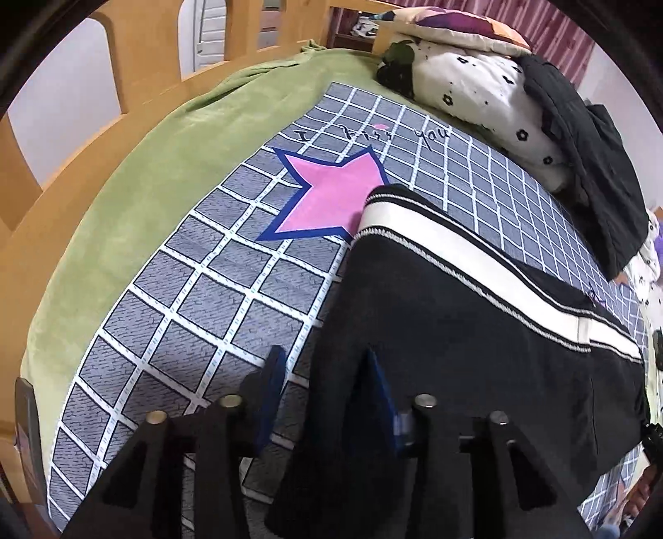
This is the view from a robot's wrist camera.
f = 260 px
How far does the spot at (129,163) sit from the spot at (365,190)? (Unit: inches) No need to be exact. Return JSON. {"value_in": 10}
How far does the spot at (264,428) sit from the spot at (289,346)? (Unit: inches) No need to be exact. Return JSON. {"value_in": 3}
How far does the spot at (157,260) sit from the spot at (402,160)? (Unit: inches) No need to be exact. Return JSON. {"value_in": 11}
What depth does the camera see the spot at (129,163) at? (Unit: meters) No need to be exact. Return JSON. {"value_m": 0.19}
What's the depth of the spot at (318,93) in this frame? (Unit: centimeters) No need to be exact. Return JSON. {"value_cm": 32}
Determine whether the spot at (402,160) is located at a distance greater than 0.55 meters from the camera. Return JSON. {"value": false}
